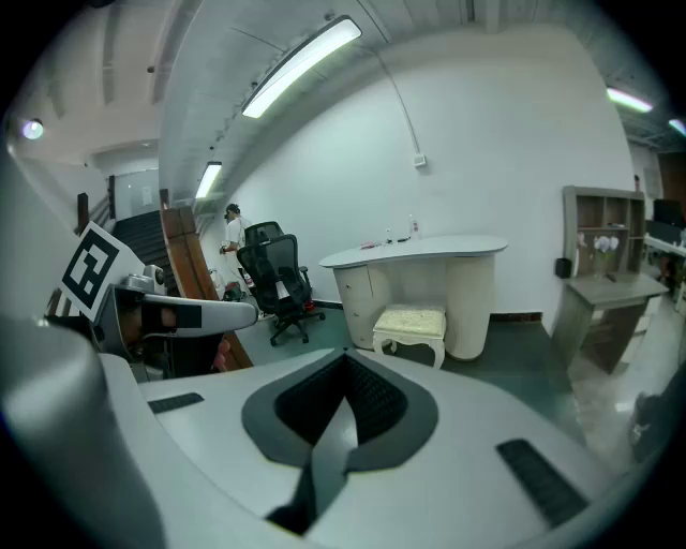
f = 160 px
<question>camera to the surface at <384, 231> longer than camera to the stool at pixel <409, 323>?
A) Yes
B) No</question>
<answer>A</answer>
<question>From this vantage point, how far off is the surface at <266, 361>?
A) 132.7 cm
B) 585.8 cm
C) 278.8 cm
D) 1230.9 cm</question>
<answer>A</answer>
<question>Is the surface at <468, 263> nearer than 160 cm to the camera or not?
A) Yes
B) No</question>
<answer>A</answer>
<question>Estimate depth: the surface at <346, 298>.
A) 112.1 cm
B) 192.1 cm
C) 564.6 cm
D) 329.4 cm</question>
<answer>A</answer>
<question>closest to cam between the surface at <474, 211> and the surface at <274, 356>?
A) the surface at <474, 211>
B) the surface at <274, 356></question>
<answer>A</answer>
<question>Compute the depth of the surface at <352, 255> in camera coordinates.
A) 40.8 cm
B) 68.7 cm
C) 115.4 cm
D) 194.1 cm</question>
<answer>C</answer>
